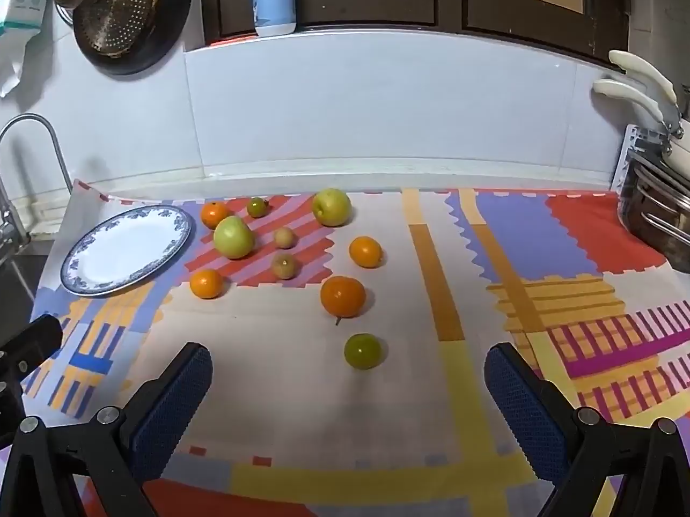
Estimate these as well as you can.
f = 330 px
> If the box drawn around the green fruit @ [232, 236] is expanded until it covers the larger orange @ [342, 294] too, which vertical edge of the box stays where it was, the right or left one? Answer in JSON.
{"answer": "left"}
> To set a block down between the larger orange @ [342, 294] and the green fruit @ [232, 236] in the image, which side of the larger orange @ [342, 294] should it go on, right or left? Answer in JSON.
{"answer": "left"}
